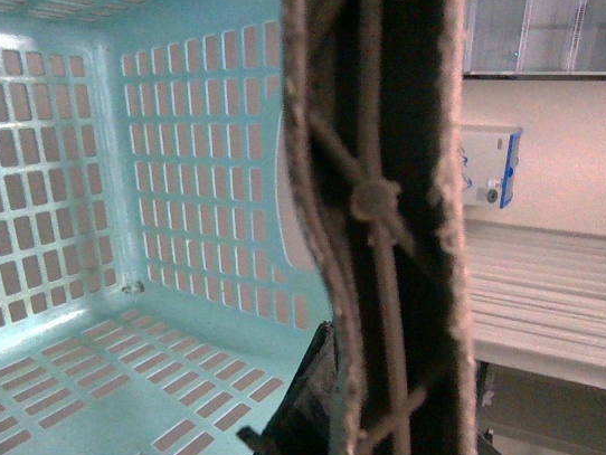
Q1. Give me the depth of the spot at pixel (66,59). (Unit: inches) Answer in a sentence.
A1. The distance from the camera to the spot at pixel (66,59) is 11.2 in.

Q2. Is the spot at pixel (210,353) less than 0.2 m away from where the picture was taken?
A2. no

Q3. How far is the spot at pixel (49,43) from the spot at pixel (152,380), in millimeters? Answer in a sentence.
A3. The vector from the spot at pixel (49,43) to the spot at pixel (152,380) has a length of 216 mm.

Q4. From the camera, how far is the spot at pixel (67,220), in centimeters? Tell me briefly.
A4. The spot at pixel (67,220) sits 30.5 cm from the camera.

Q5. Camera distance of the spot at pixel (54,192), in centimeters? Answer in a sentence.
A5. In camera coordinates, the spot at pixel (54,192) has a depth of 29.5 cm.

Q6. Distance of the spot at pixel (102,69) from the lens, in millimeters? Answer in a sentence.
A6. The spot at pixel (102,69) lies at roughly 302 mm from the camera.

